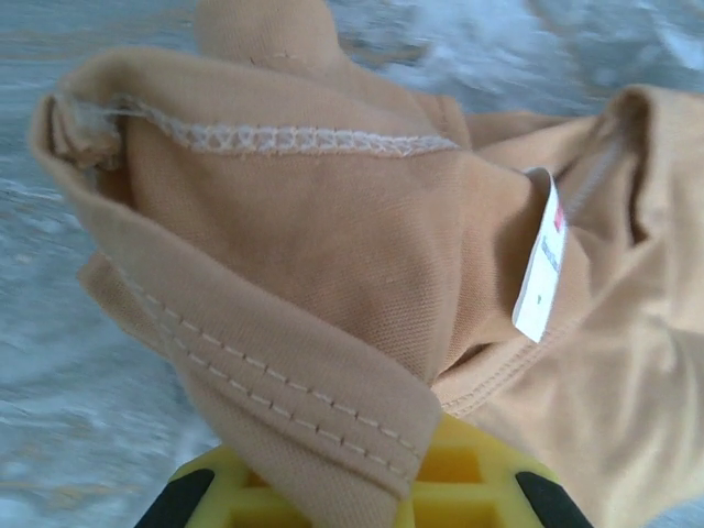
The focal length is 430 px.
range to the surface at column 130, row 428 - 13.7 cm.
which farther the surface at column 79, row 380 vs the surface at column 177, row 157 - The surface at column 79, row 380.
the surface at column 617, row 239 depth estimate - 16.5 cm.
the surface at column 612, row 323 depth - 17.0 cm.
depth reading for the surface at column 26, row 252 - 12.7 cm.
